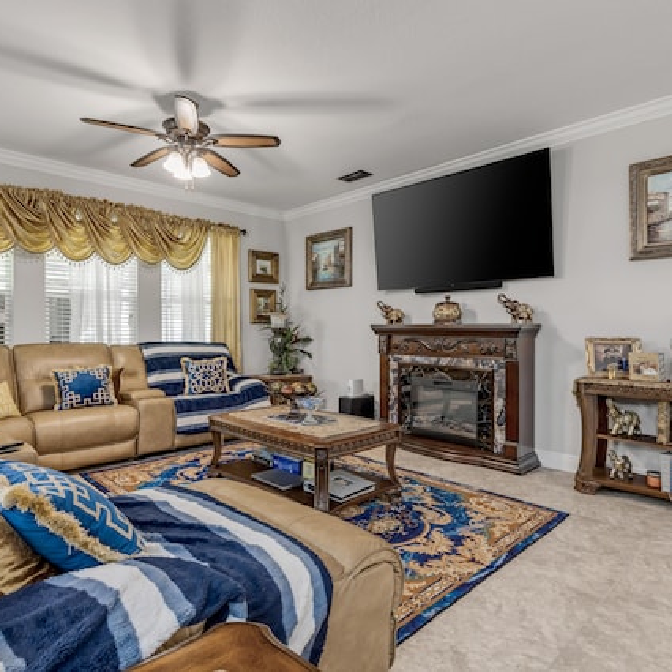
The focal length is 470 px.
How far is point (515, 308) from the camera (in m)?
3.864
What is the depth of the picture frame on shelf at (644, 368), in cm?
308.2
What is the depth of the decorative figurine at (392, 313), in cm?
477.0
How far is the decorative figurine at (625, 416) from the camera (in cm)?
324.2
